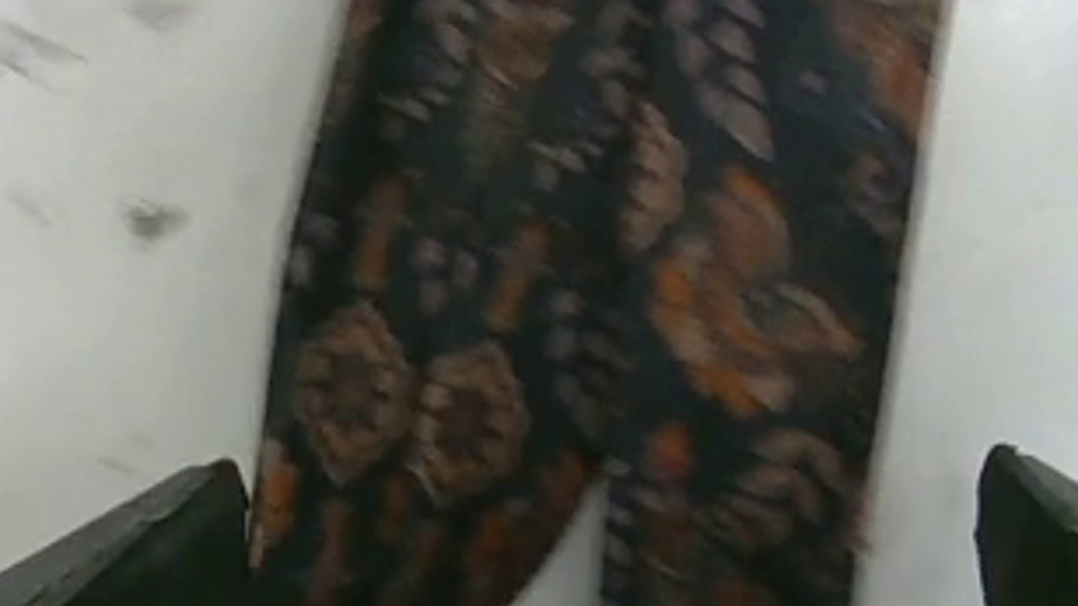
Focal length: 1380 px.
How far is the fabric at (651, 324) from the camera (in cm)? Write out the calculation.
Actual size ≈ 7.1 cm
Edge pixels: (283, 285), (885, 350)
Size in pixels = √((885 - 283)² + (350 - 285)²) = 605 px
Distance from the camera = focal length × actual size / size in pixels = 1380 × 7.1 / 605 = 16.2 cm
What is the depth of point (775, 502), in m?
0.163
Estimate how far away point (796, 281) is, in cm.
16.0
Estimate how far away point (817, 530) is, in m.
0.164
